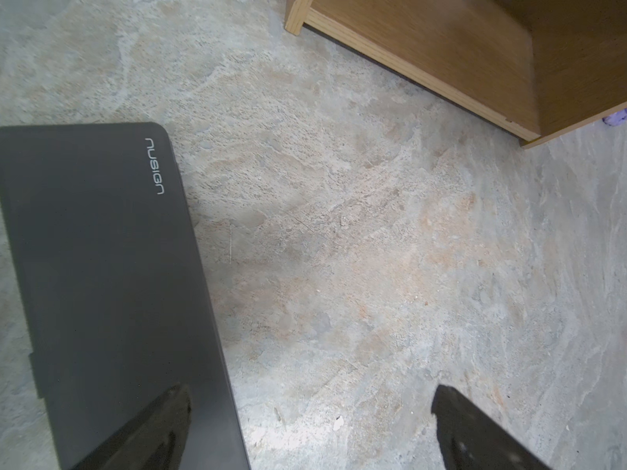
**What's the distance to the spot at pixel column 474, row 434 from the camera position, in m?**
Maybe 0.068 m.

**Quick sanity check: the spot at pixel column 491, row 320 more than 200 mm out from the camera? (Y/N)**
Y

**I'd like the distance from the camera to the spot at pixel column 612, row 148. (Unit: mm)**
It's about 440 mm away.

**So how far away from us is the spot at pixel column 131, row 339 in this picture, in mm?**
Close to 117 mm.

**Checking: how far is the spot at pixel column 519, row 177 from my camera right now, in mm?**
The camera is 311 mm from the spot at pixel column 519, row 177.

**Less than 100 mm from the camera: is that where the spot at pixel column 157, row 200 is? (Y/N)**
N

